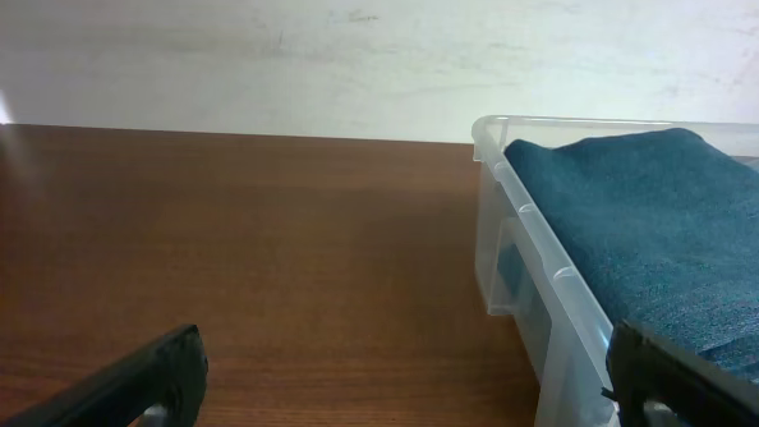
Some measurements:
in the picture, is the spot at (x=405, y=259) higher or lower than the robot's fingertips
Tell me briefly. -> The spot at (x=405, y=259) is higher in the picture.
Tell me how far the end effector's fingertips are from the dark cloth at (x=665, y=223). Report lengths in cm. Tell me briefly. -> Around 20.4 cm, I'd say.
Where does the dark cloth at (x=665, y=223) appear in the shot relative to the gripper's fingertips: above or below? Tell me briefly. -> The dark cloth at (x=665, y=223) appears above the gripper's fingertips in the shot.
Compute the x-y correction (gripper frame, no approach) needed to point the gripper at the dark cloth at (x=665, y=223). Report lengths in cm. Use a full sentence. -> It's 14.6 cm to the right and 4.4 cm down in the gripper's frame.
